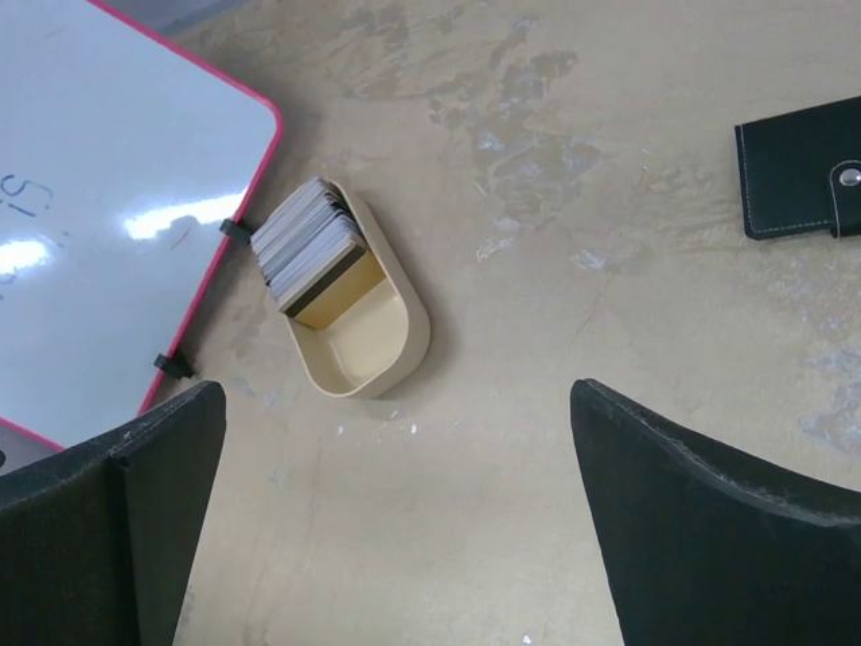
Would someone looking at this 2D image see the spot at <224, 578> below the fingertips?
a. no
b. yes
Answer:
b
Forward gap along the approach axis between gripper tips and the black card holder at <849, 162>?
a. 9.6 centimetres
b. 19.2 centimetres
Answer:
b
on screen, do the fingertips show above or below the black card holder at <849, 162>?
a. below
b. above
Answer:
a
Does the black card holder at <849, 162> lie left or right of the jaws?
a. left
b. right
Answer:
b
